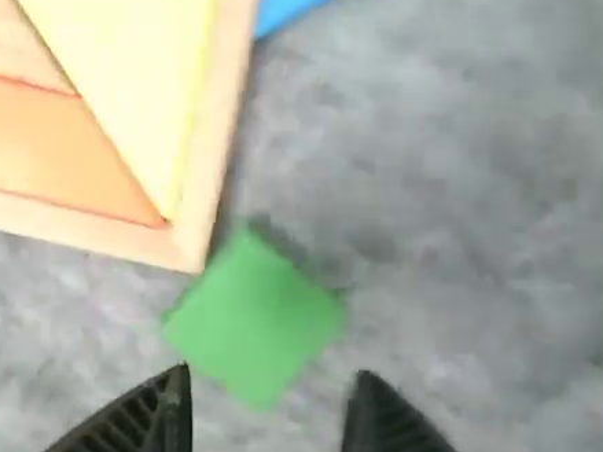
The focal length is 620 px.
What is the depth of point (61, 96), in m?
0.146
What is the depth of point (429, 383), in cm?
17.7
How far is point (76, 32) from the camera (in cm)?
14.2
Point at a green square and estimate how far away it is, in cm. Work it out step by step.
Location: (254, 320)
Endpoints: (209, 375), (307, 256)
Size in the image = √((307 - 209)² + (375 - 256)²) = 154 px
Physical size ≈ 4.1 cm
Depth = focal length · physical size / size in the image = 620 · 4.1 / 154 = 16.5 cm
